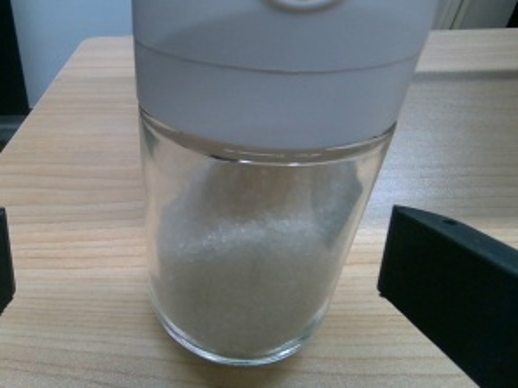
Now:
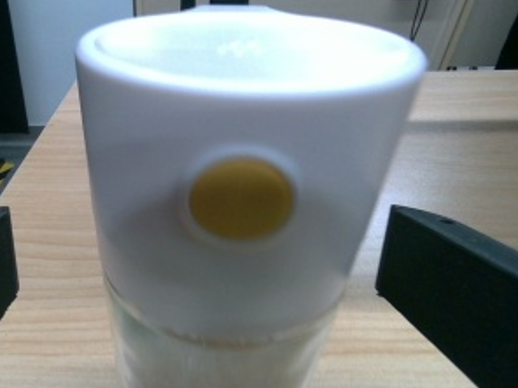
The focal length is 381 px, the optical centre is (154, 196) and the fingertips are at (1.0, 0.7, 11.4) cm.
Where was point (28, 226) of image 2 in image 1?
[41, 162]
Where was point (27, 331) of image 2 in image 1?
[47, 248]
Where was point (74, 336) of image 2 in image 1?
[95, 252]
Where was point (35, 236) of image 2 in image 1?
[49, 171]
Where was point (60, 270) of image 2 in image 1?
[76, 198]
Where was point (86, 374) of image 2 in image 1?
[110, 284]
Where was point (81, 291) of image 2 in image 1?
[99, 215]
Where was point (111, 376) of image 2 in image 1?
[135, 285]
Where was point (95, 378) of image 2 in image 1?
[119, 286]
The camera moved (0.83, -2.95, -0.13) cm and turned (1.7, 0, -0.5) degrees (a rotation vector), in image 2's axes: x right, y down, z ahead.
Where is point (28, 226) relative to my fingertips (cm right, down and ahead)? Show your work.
In image 1: (41, 162)
Lens distortion: small
With the camera's turn undone = (41, 162) rotated by (-1.7, 0, 0.5) degrees = (42, 172)
Shift in y = 172 − 226 = -54 px
Pixels from centre = 172 − 196 = -24 px
Depth = (focal length × move down − pixels from centre × move ahead) / shift = (381 × (-2.95) − (-24) × (-0.13)) / (-54) = (-1123.95 − 3.12) / (-54) = -1127.07 / (-54) = 20.9 cm
Right of the camera = (x − centre x) × depth / focal length = (28 − 154) × 20.9 / 381 = -6.9 cm
Down from the camera = (y − centre y) × depth / focal length = (226 − 196) × 20.9 / 381 = 1.6 cm
From the fingertips = (right, down, depth) − fingertips = (-6.9, 1.6, 20.9) − (1.0, 0.7, 11.4) = (-7.9, 0.9, 9.5) cm
Between the fingers? no
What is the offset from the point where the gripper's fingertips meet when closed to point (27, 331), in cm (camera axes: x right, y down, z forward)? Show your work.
In image 1: (47, 248)
Lens distortion: small
With the camera's turn undone = (47, 248) rotated by (-1.7, 0, 0.5) degrees = (46, 259)
Shift in y = 259 − 331 = -72 px
Pixels from centre = 259 − 196 = 63 px
Depth = (focal length × move down − pixels from centre × move ahead) / shift = (381 × (-2.95) − 63 × (-0.13)) / (-72) = (-1123.95 − (-8.19)) / (-72) = -1115.76 / (-72) = 15.5 cm
Right of the camera = (x − centre x) × depth / focal length = (27 − 154) × 15.5 / 381 = -5.2 cm
Down from the camera = (y − centre y) × depth / focal length = (331 − 196) × 15.5 / 381 = 5.5 cm
From the fingertips = (right, down, depth) − fingertips = (-5.2, 5.5, 15.5) − (1.0, 0.7, 11.4) = (-6.2, 4.8, 4.1) cm
Between the fingers? no
